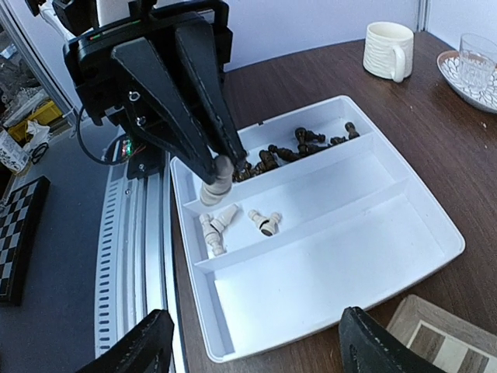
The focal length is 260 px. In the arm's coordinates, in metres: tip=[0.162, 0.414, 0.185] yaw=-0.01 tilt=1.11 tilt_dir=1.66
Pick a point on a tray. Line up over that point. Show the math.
Tray: pixel (365, 232)
Spot straight below the gripper: (293, 348)
Offset right in the image ≈ 0.091 m
Offset up in the image ≈ 0.114 m
Image right, in the arm's axes = (cos(yaw), sin(yaw)) = (cos(-0.01), sin(-0.01)) = (1.000, -0.010)
Image up, in the arm's axes = (-sin(yaw), cos(yaw)) = (0.010, 1.000)
Move = offset right * image right + offset up * image up = 0.091 * (1.000, -0.010) + 0.114 * (0.010, 1.000) = (0.092, 0.113) m
New position = tip + move = (0.162, 0.414) + (0.092, 0.113) = (0.254, 0.527) m
Distance to move = sqrt(0.092^2 + 0.113^2) = 0.146 m
Lined up before the move (within 0.02 m)? 0.146 >= 0.02, so no
